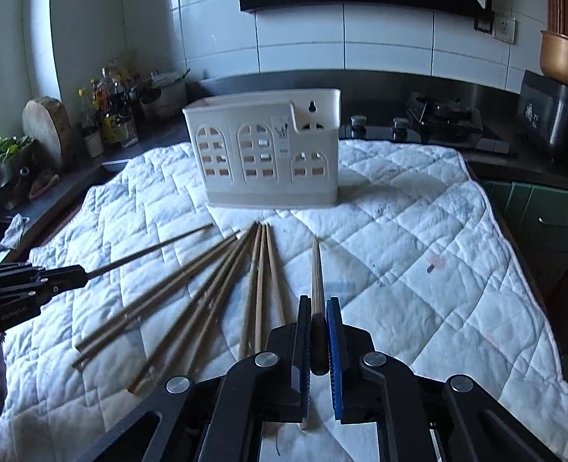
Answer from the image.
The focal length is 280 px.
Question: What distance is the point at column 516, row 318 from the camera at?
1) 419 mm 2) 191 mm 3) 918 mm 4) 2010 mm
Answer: 2)

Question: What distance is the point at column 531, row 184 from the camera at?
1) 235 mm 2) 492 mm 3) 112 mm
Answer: 2)

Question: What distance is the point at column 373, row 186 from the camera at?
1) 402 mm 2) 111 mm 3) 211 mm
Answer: 1)

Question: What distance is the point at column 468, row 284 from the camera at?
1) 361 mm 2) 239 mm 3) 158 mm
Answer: 2)

